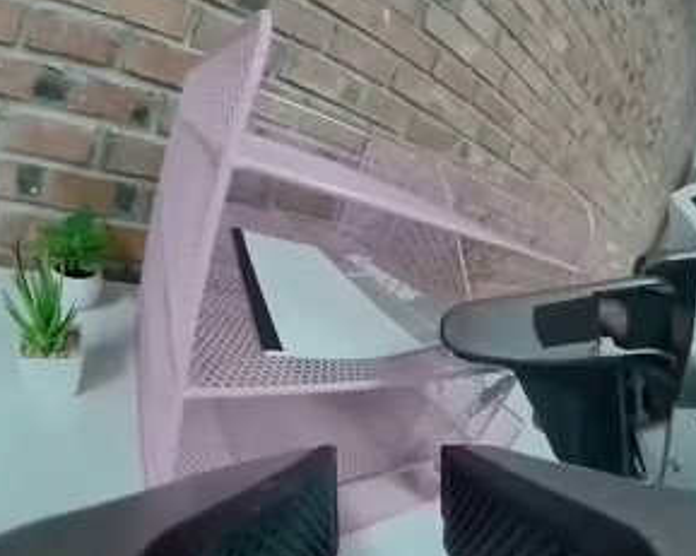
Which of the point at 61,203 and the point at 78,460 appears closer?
the point at 78,460

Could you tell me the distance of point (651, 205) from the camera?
144.9 centimetres

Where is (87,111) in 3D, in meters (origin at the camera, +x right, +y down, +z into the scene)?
(-0.304, -0.189, 0.354)

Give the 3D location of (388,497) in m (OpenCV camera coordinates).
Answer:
(0.033, 0.189, 0.284)

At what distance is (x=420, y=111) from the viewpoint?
580 millimetres

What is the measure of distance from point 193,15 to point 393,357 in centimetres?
44.5

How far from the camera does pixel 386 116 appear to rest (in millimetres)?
554

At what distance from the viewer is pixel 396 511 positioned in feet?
0.904

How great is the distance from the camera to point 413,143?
1.975 ft

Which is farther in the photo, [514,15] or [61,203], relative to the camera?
[514,15]

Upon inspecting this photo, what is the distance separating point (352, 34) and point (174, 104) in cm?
26.5

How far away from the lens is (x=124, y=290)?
43.3 centimetres

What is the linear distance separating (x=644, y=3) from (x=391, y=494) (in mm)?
1451

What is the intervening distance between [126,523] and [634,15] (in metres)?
1.417

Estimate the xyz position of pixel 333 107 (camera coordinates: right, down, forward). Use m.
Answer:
(-0.024, -0.252, 0.504)

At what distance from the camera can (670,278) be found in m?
0.119

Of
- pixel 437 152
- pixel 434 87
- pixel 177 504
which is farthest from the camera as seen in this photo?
pixel 437 152

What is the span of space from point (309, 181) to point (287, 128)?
40.2 centimetres

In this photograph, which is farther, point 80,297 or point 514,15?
point 514,15

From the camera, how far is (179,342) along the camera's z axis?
5.04 inches

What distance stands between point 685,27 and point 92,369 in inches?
82.54

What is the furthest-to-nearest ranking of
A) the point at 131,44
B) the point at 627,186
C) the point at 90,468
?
the point at 627,186 → the point at 131,44 → the point at 90,468

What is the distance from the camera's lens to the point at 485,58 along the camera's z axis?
58.9 centimetres
